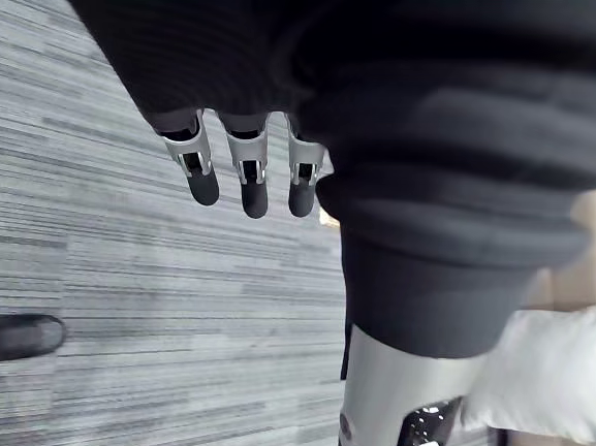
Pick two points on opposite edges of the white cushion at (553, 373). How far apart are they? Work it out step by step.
Actual size ≈ 37.4 cm
Opposite edges: (543, 434), (564, 312)
Size in pixels = √((564 − 543)² + (434 − 312)²) = 124 px
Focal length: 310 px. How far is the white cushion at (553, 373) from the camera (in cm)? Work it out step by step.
Distance from the camera = focal length × actual size ÷ size in pixels = 310 × 37.4 ÷ 124 = 93.5 cm
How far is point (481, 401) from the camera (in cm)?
105.5
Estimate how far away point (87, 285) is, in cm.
51.9
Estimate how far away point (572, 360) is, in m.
0.906
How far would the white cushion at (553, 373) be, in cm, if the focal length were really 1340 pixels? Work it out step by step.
Distance from the camera = focal length × actual size ÷ size in pixels = 1340 × 37.4 ÷ 124 = 404.2 cm
